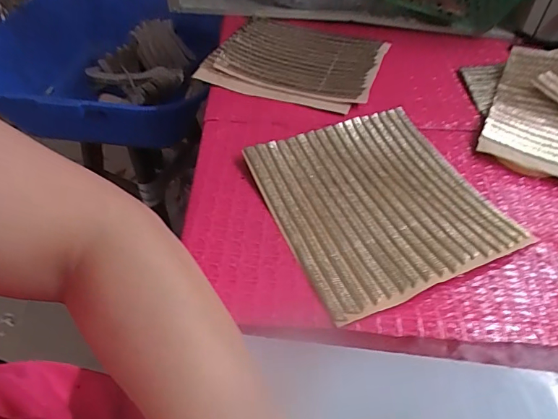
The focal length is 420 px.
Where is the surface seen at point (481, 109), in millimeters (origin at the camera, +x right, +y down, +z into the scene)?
(252, -125, 522)

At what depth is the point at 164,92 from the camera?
1.00m

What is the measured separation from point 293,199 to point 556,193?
28.1cm

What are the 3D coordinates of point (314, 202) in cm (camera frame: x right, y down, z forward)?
(3.4, -0.7, 41.1)

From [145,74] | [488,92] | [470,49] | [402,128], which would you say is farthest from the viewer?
[145,74]

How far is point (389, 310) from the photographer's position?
0.33 metres

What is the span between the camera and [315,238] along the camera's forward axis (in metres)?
0.38

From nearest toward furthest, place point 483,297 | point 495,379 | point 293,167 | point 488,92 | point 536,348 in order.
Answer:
point 495,379 < point 536,348 < point 483,297 < point 293,167 < point 488,92

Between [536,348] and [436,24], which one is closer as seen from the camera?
[536,348]

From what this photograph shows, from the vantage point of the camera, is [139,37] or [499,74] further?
[139,37]

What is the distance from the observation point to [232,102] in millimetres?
531

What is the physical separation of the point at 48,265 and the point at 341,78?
17.76 inches

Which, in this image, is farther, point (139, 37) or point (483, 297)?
point (139, 37)

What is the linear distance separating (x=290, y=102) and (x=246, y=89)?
64 millimetres

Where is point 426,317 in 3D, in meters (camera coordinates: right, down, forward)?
(0.118, 0.086, 0.334)

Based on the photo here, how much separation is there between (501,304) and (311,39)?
46.1 centimetres

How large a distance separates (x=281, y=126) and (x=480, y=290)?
26.9cm

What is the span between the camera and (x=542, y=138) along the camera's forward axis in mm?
473

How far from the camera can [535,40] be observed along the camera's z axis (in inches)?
26.23

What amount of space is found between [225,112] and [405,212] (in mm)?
244

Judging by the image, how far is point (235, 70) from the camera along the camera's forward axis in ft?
1.84

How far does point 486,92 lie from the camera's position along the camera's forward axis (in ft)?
1.79

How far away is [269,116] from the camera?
1.633ft
